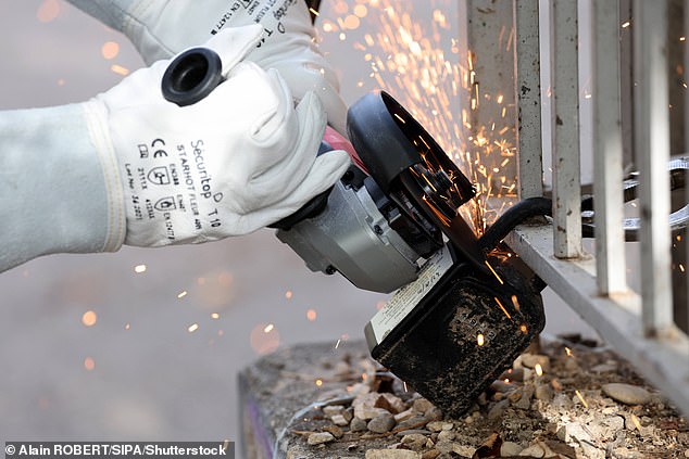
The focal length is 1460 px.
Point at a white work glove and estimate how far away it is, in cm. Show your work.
Pixel: (216, 151)
Edge pixels: (118, 164), (345, 153)
Apparent span = sqrt((345 - 118)^2 + (164 - 153)^2) = 227 px
True span: about 11.9 cm
Depth = focal length * true span / apparent span = 1460 * 11.9 / 227 = 76.5 cm
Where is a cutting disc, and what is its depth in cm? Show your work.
Pixel: (413, 167)
Edge pixels: (359, 102), (485, 267)
Apparent span = sqrt((485 - 359)^2 + (267 - 102)^2) = 208 px
True span: about 11.6 cm
Depth = focal length * true span / apparent span = 1460 * 11.6 / 208 = 81.4 cm
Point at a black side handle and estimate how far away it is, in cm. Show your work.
Pixel: (191, 76)
Edge pixels: (165, 98), (218, 55)
Apparent span = sqrt((218 - 165)^2 + (98 - 55)^2) = 68 px
True span: about 3.6 cm
Depth = focal length * true span / apparent span = 1460 * 3.6 / 68 = 77.3 cm
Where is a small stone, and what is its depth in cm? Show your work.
Pixel: (627, 393)
Edge pixels: (602, 389), (650, 398)
Apparent span = sqrt((650 - 602)^2 + (398 - 389)^2) = 49 px
True span: about 3.1 cm
Depth = focal length * true span / apparent span = 1460 * 3.1 / 49 = 92.4 cm
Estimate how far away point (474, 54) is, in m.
0.982
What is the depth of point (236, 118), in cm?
76.1
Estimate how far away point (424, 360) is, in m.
0.868
